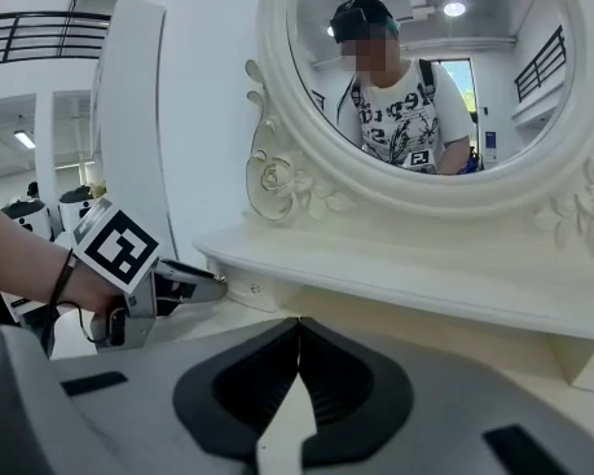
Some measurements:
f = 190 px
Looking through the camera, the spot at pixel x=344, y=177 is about 25 cm away.
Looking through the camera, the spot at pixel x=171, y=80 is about 56 cm away.
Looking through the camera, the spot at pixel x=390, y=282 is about 18 cm away.
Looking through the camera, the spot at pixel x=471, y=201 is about 17 cm away.
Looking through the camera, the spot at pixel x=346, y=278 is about 20 cm away.
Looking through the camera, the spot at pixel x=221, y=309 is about 28 cm away.
